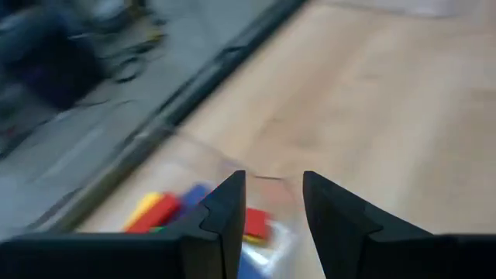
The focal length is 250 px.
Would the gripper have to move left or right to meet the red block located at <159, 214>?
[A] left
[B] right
[A] left

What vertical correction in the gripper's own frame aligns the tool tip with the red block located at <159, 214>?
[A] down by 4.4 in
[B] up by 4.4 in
[A] down by 4.4 in

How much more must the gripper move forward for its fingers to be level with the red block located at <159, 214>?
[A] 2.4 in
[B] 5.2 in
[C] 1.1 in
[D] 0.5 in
[B] 5.2 in

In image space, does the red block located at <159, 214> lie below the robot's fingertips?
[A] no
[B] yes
[B] yes

